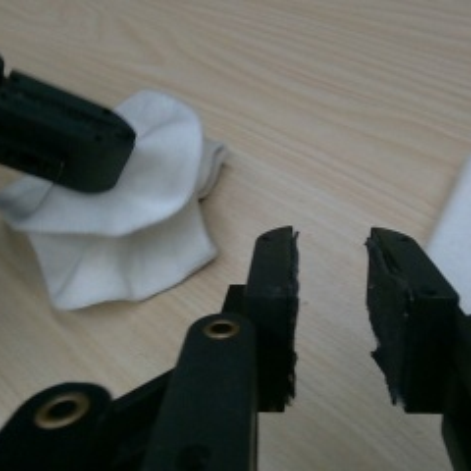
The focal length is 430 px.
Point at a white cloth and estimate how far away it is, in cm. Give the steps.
Location: (122, 242)
Opposite edges: (43, 271), (218, 144)
Size in the image = √((218 − 43)² + (271 − 144)²) = 216 px
True size ≈ 8.5 cm
Distance from the camera = focal length × true size / size in the image = 430 × 8.5 / 216 = 16.9 cm
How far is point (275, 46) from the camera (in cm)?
24.9
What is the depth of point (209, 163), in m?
0.180
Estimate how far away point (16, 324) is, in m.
0.160
